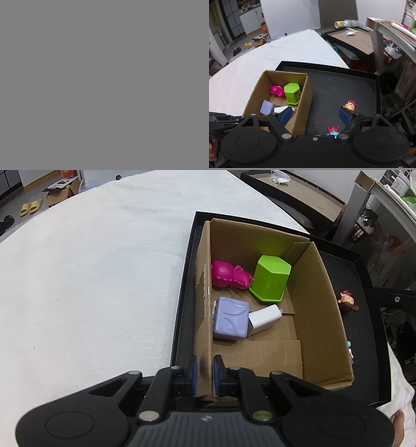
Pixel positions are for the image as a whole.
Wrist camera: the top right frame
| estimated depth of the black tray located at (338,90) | 33.6 cm |
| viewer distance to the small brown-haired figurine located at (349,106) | 27.1 cm |
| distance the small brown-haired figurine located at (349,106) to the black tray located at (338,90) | 8.2 cm |
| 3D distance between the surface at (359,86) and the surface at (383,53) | 22.8 cm |
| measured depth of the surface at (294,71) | 40.2 cm |
